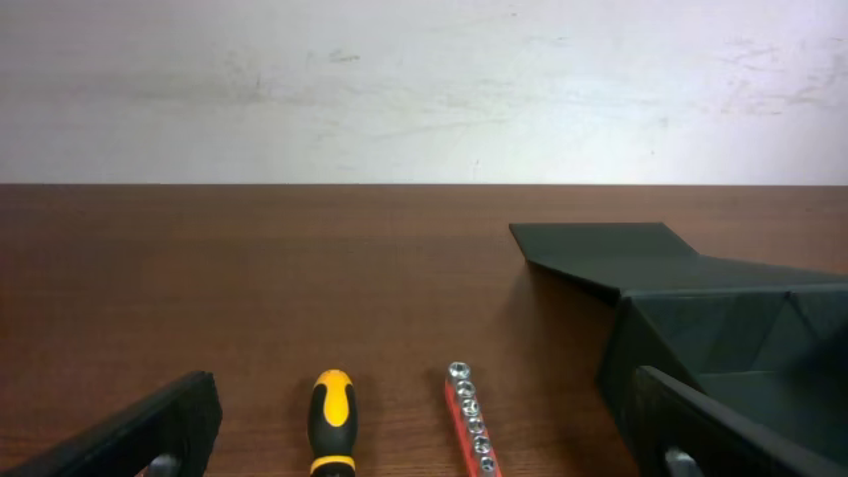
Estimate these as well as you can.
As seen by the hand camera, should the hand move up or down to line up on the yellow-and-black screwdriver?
down

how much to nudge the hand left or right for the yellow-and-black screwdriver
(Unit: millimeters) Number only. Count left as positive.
55

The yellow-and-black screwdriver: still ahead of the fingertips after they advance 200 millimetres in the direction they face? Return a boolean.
false

